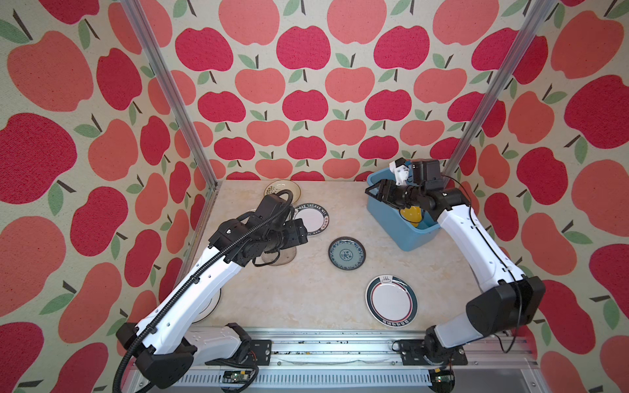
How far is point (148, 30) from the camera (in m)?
0.75
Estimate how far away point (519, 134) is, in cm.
81.2
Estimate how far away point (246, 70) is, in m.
0.87
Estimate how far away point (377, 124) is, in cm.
103.7
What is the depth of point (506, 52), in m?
0.81
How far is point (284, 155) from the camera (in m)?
1.15
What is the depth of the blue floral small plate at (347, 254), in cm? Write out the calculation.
Real span ≈ 14.6 cm
Edge pixels: (347, 236), (347, 271)
Span in pixels = 271 - 236 = 35 px
Focal length ≈ 240 px
Depth = focal length * real span / span in pixels = 240 * 14.6 / 35 = 100.1 cm
